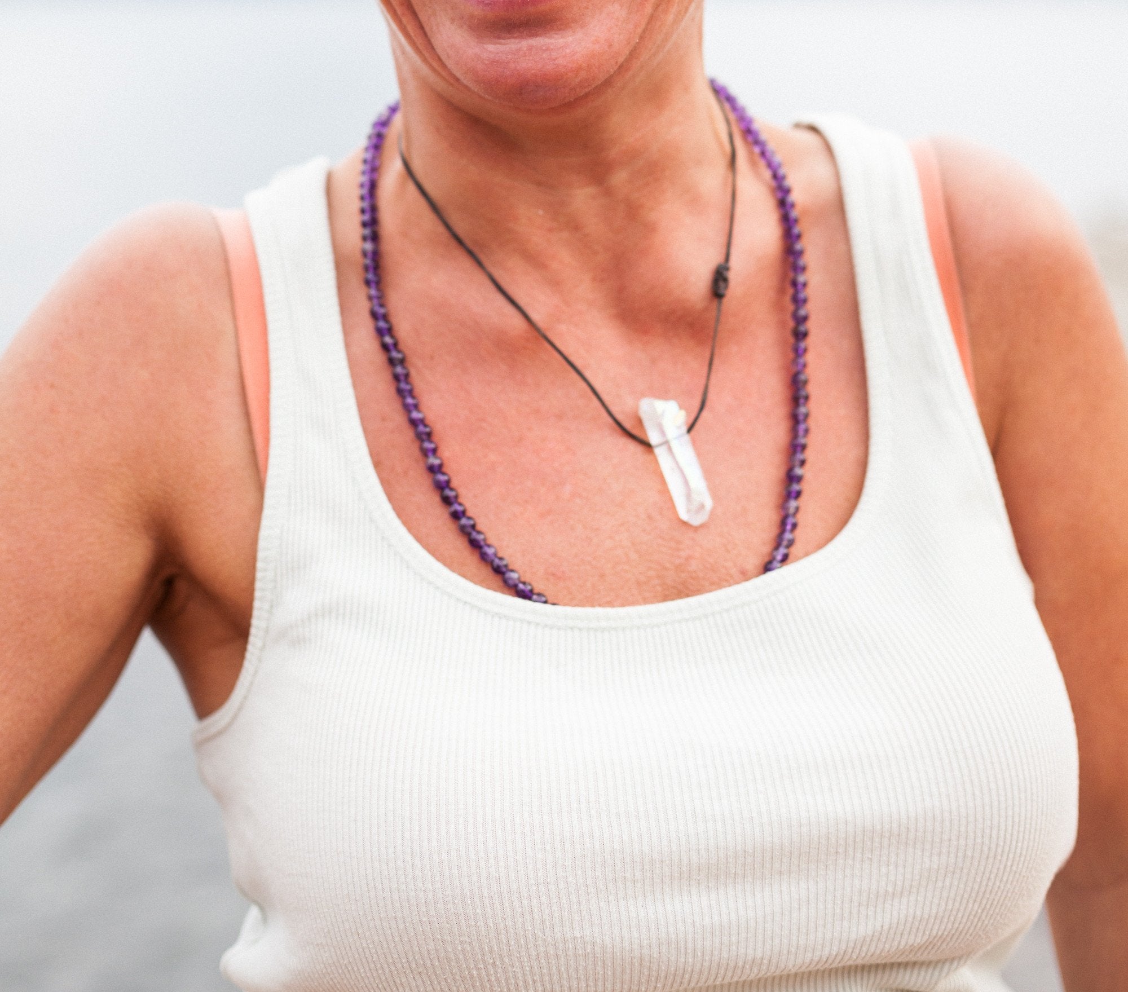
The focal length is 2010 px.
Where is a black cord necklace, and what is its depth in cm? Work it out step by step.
Position in the image: (716, 284)
Edges: (408, 176), (719, 314)
Size in pixels = √((719 − 408)² + (314 − 176)²) = 340 px
Actual size ≈ 13.5 cm
Depth = focal length × actual size / size in pixels = 2010 × 13.5 / 340 = 79.8 cm
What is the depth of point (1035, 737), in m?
0.707
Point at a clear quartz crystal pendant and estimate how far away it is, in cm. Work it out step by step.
Position in the image: (677, 458)
Edges: (648, 397), (701, 523)
Size in pixels = √((701 − 648)² + (523 − 397)²) = 137 px
Actual size ≈ 5.2 cm
Depth = focal length × actual size / size in pixels = 2010 × 5.2 / 137 = 76.3 cm
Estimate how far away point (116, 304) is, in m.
0.727
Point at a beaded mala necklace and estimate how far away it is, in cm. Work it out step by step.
Position in the image: (721, 278)
Edges: (378, 337), (802, 346)
Size in pixels = √((802 − 378)² + (346 − 337)²) = 424 px
Actual size ≈ 16.3 cm
Depth = focal length × actual size / size in pixels = 2010 × 16.3 / 424 = 77.3 cm
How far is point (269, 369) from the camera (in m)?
0.740
